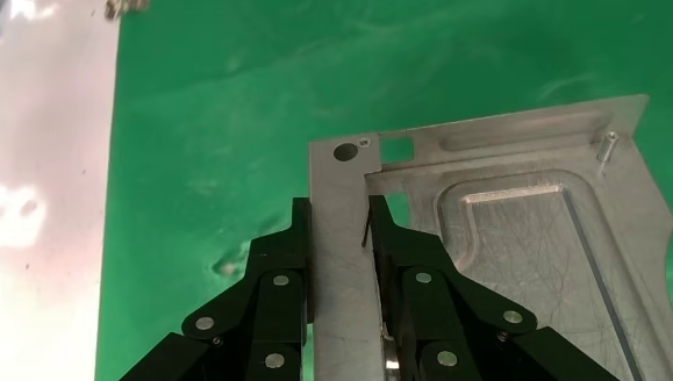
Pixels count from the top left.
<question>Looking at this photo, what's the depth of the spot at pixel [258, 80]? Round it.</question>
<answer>The camera is 29 cm from the spot at pixel [258, 80].</answer>
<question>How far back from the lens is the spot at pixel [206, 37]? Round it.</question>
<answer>Depth: 31 cm.</answer>
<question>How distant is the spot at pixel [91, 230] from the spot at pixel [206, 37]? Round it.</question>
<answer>roughly 25 cm</answer>
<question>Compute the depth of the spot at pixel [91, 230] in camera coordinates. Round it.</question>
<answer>Close to 46 cm.</answer>
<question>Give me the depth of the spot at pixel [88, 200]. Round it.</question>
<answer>Depth: 47 cm.</answer>
